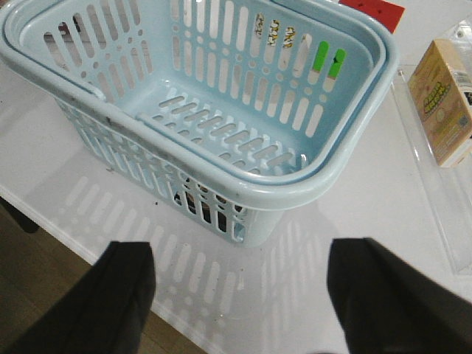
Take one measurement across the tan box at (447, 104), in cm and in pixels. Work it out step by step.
Real size: about 15.7 cm
Opposite edges: (427, 50), (466, 155)
Size in the image = sqrt((466 - 427)^2 + (155 - 50)^2) = 112 px
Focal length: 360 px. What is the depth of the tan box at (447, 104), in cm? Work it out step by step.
Distance from the camera = focal length * real size / size in the image = 360 * 15.7 / 112 = 50.5 cm
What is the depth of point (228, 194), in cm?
24.0
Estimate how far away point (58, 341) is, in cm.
7.1
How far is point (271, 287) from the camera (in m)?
0.385
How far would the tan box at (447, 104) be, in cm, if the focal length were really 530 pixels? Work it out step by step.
Distance from the camera = focal length * real size / size in the image = 530 * 15.7 / 112 = 74.3 cm
